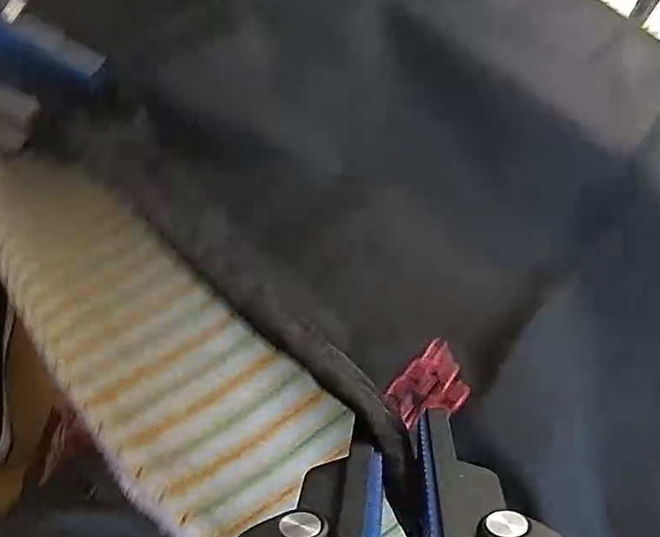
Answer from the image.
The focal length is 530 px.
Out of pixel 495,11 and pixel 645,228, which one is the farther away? Pixel 495,11
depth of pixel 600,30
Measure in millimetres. 323 mm
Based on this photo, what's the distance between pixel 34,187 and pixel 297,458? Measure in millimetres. 158 mm
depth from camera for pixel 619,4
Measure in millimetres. 366 mm
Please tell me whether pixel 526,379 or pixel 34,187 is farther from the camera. Pixel 34,187
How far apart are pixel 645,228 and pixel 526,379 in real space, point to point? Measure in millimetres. 92 mm
